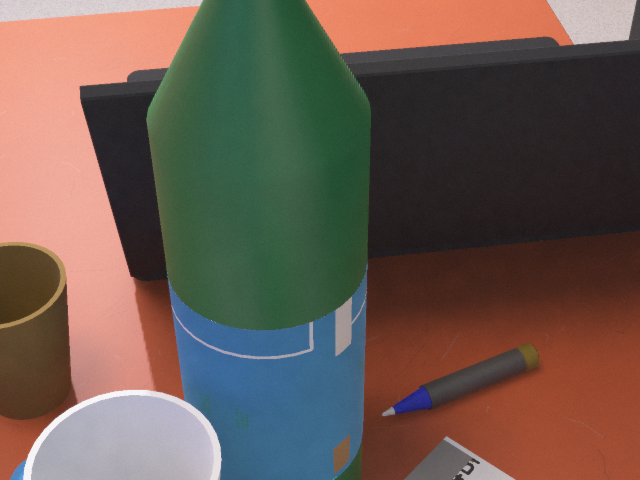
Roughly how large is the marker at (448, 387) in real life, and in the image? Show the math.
Actual size ≈ 9.9 cm
Edge pixels: (382, 414), (537, 352)
Size in the image = √((537 - 382)² + (414 - 352)²) = 167 px
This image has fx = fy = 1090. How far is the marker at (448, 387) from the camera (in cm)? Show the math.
Distance from the camera = focal length × actual size / size in the image = 1090 × 9.9 / 167 = 64.6 cm
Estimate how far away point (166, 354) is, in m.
0.65
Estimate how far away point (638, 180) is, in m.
0.66
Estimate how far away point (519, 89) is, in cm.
53.5
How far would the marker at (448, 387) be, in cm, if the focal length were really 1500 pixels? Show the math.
Distance from the camera = focal length × actual size / size in the image = 1500 × 9.9 / 167 = 88.9 cm
